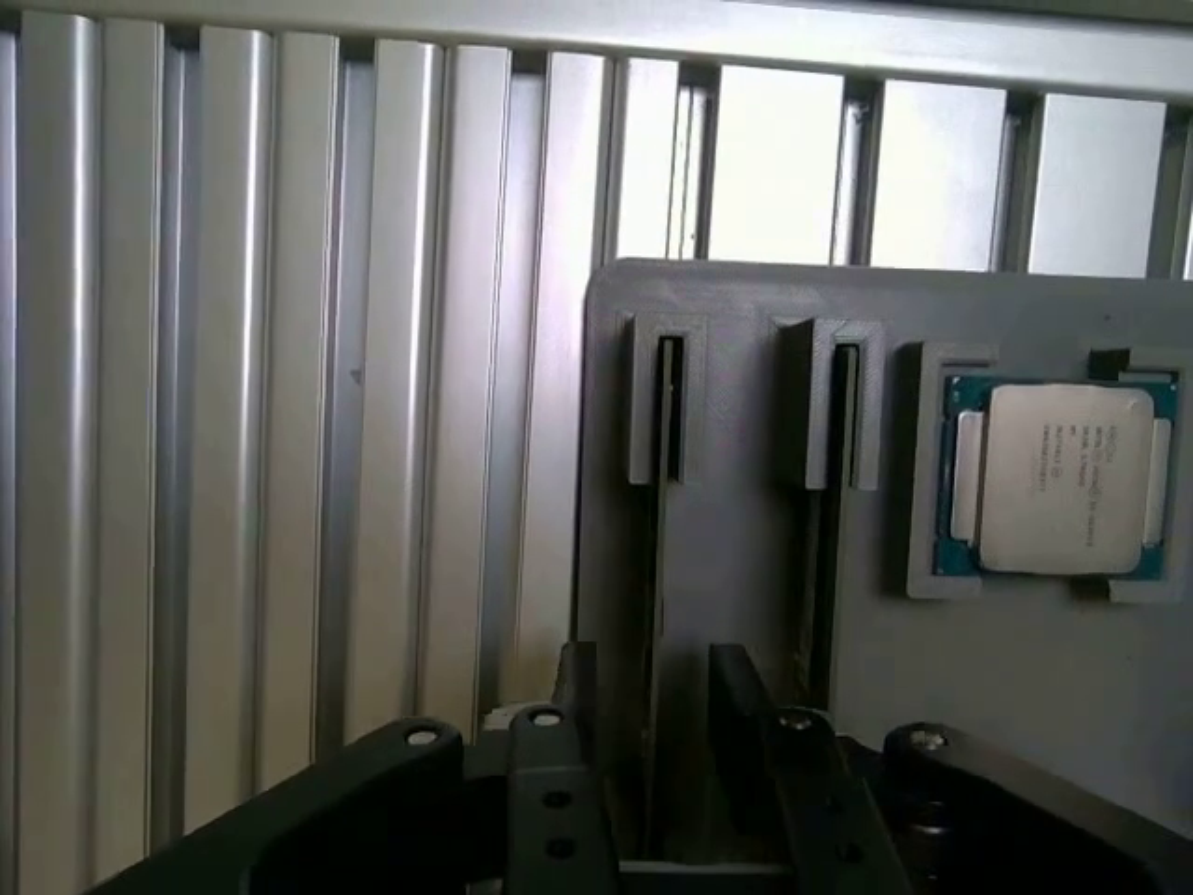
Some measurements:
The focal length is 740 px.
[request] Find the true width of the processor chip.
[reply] Approx. 1.5 inches
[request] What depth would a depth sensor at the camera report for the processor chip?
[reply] Approx. 6.3 inches
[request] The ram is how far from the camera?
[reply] Approx. 6.5 inches
